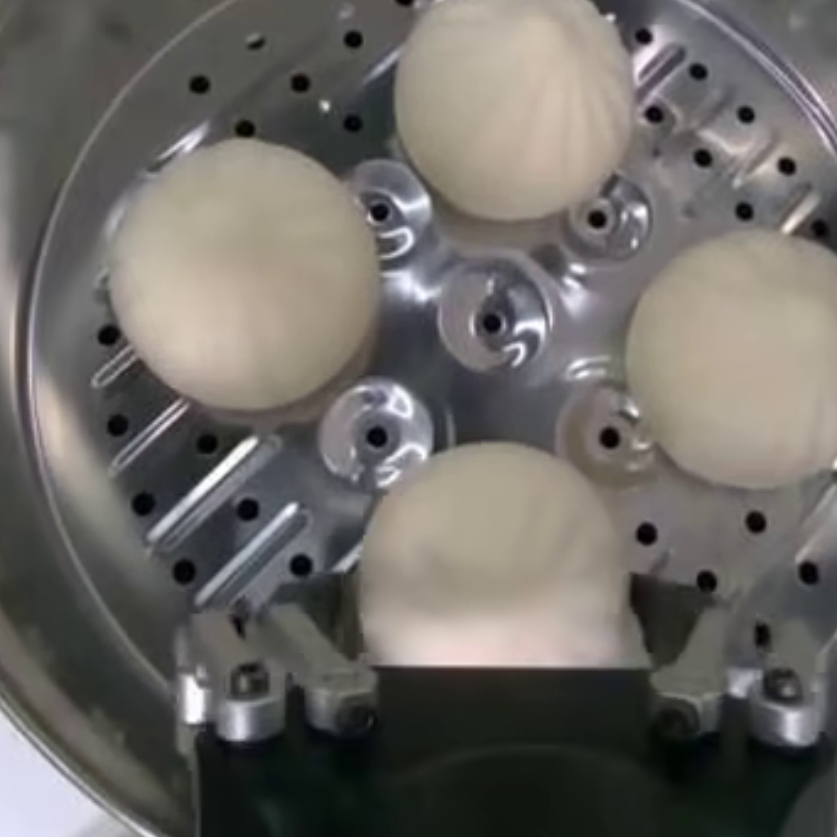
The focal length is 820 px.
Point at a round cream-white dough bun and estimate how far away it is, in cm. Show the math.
Location: (516, 67)
Edges: (396, 98), (632, 98)
Size in the image = 632 - 396 = 236 px
True size ≈ 7.1 cm
Distance = focal length · true size / size in the image = 820 · 7.1 / 236 = 24.7 cm
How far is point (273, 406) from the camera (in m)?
0.235
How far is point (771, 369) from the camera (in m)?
0.226
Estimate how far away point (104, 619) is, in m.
0.216
